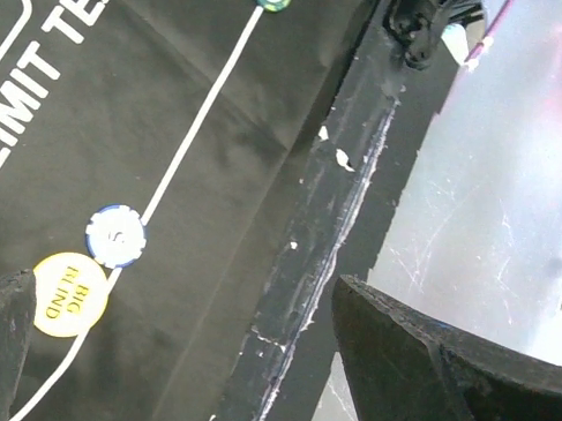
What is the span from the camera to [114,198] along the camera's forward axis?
11.85 inches

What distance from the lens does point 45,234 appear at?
27.2 centimetres

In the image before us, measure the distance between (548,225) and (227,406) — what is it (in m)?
0.531

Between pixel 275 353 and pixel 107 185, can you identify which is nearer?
pixel 107 185

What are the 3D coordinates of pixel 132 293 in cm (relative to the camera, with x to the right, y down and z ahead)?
(-9.6, 5.4, 31.1)

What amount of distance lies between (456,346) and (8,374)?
0.341 feet

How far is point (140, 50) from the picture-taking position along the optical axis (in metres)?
0.311

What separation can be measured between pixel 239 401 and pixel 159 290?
4.57 inches

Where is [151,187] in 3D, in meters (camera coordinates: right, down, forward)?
(-0.085, -0.015, 0.319)

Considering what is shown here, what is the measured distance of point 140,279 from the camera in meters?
0.314

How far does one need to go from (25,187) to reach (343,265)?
0.276 m

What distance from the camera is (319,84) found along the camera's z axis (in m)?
0.422

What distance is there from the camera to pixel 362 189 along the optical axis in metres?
0.464

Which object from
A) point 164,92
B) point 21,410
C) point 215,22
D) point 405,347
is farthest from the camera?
point 215,22

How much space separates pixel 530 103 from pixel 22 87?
1.985ft

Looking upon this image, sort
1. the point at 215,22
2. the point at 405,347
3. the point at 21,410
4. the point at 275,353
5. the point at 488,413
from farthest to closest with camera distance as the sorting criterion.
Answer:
the point at 275,353
the point at 215,22
the point at 21,410
the point at 405,347
the point at 488,413

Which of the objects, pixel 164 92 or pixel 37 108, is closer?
pixel 37 108

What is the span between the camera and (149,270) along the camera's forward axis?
0.319 metres

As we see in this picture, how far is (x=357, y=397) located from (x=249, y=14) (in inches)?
12.17

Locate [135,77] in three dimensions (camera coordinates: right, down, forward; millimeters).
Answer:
(-93, -85, 310)

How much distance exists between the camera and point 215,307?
0.357 m

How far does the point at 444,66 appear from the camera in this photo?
545mm
